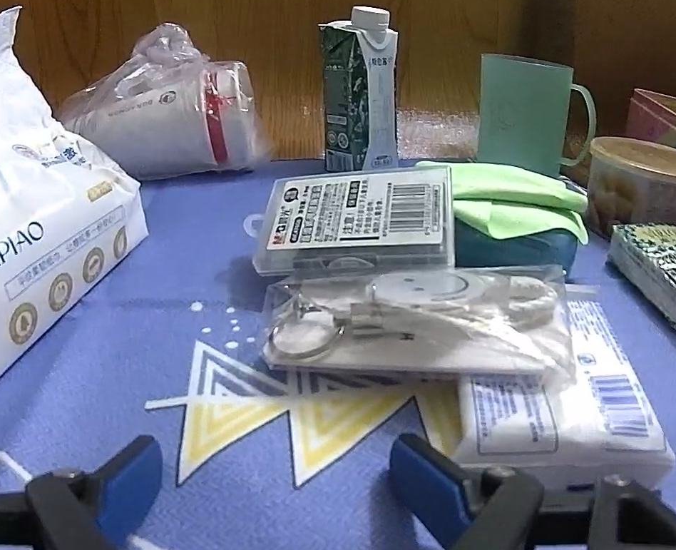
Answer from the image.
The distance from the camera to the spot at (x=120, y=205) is 25cm.
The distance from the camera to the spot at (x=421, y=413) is 18cm.
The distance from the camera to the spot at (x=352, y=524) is 14cm.
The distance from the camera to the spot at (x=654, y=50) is 45cm.
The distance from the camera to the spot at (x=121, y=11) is 41cm.
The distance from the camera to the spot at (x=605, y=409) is 15cm.
